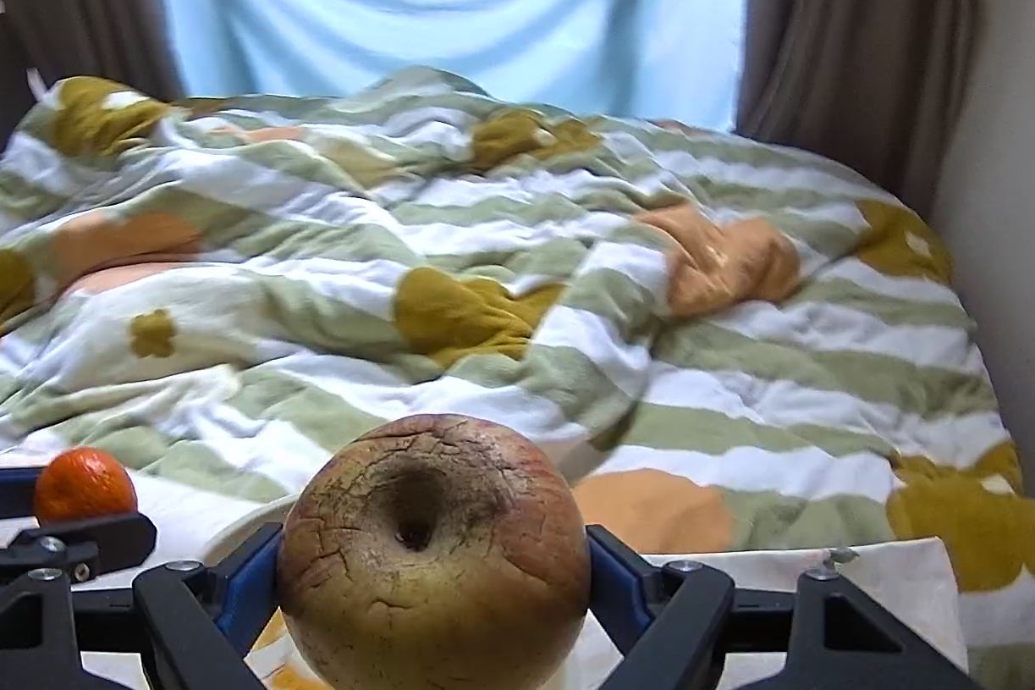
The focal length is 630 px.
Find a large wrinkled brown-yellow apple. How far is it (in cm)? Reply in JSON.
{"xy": [432, 572], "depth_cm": 10.4}
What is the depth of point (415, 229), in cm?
84.9
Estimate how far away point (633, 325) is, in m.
0.64
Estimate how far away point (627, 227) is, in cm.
72.9
